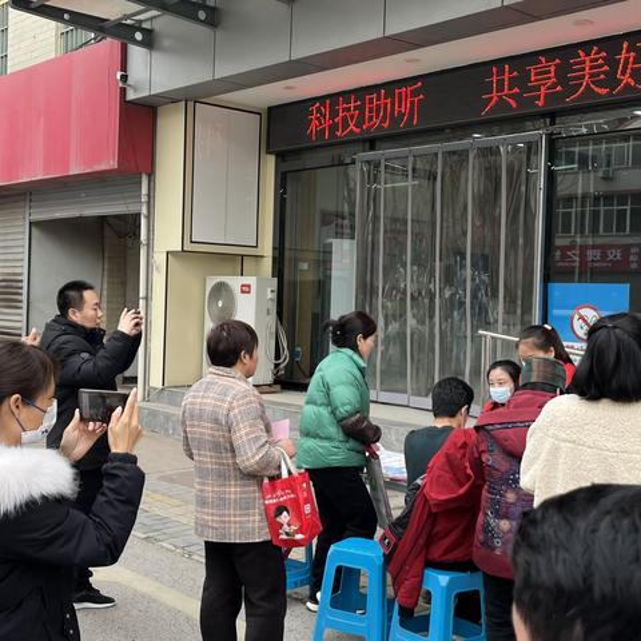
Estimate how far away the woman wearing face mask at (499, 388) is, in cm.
460.5
